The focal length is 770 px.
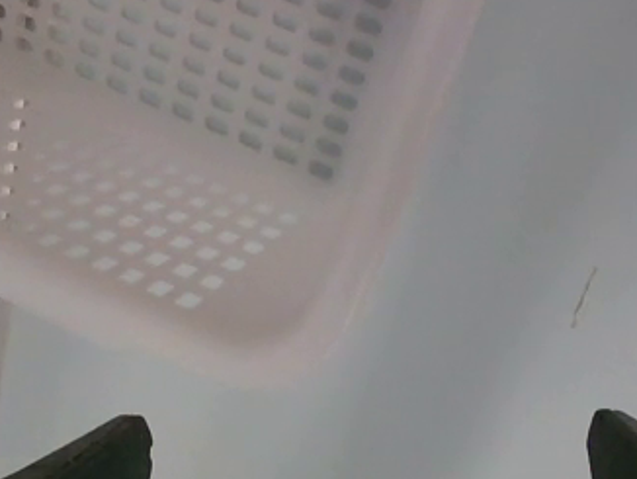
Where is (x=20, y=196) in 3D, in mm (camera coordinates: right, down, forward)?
(-102, -14, 268)

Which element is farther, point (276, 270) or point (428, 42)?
point (276, 270)

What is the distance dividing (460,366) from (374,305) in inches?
1.72

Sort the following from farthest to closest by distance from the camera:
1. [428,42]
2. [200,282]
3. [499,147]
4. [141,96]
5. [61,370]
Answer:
[61,370], [141,96], [499,147], [200,282], [428,42]

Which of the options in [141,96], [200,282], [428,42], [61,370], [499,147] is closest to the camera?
[428,42]

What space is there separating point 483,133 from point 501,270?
2.09 inches

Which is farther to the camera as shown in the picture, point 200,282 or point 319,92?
point 319,92

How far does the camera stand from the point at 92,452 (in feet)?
0.395

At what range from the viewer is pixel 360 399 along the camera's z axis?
326mm

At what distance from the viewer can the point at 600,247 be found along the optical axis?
28.3 centimetres

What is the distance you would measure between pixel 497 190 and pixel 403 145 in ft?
0.353

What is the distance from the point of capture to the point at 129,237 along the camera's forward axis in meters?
0.260

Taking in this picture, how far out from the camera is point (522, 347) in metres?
0.299

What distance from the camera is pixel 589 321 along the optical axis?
28.9 centimetres

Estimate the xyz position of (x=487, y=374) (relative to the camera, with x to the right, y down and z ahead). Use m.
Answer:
(0.069, 0.055, 0.305)

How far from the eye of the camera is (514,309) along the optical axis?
29.7 cm

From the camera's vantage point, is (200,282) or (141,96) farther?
(141,96)

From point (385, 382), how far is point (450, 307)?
0.144ft

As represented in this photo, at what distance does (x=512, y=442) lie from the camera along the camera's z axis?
0.307m

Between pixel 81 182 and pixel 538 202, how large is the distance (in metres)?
0.169

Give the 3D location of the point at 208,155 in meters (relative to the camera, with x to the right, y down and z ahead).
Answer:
(-0.045, -0.033, 0.319)

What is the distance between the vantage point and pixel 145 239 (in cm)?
26.1

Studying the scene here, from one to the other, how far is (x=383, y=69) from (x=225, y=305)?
0.117 m
